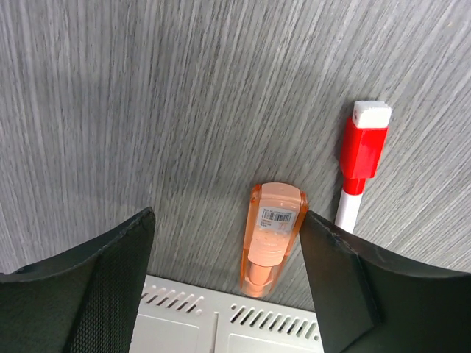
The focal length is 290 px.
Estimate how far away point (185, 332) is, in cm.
16.9
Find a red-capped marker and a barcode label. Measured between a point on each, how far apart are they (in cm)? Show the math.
Red-capped marker: at (366, 126), depth ≈ 10.8 cm
Barcode label: at (272, 218), depth ≈ 13.6 cm
Gap across the image ≈ 5.0 cm
Depth gap = 13.6 - 10.8 = 2.8 cm
Straight-line distance = √(gap across the image² + depth gap²) = √(5.0² + 2.8²) = 5.7 cm
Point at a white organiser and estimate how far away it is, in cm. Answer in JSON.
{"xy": [182, 318], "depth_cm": 17.5}
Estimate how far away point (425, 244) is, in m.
0.159
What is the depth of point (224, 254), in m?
0.174
